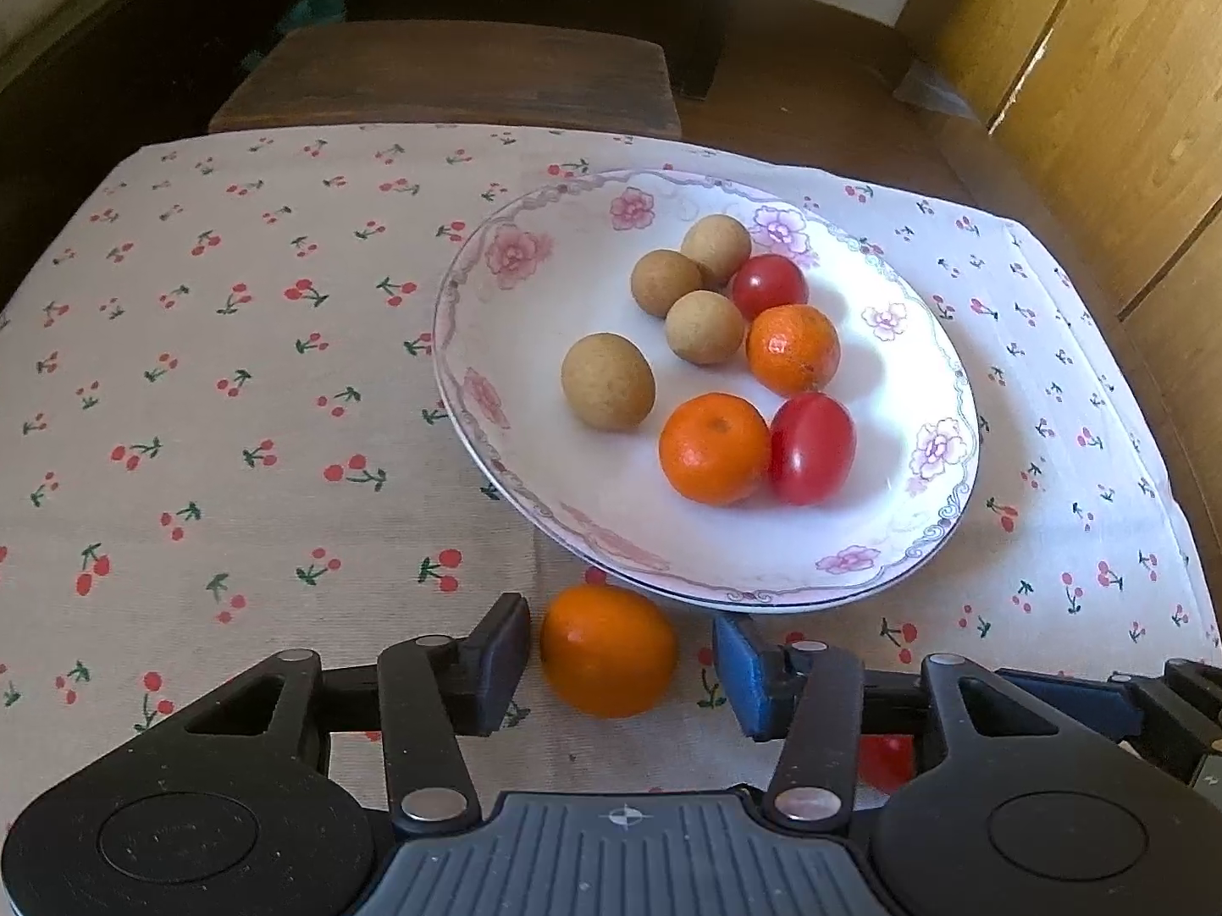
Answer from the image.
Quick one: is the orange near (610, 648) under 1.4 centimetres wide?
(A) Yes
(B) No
(B) No
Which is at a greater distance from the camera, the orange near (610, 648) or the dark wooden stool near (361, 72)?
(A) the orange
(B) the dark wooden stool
(B) the dark wooden stool
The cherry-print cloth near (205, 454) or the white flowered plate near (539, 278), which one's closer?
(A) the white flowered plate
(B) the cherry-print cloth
(B) the cherry-print cloth
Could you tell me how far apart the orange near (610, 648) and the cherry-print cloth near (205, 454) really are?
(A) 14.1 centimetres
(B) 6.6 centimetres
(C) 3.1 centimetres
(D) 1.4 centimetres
(A) 14.1 centimetres
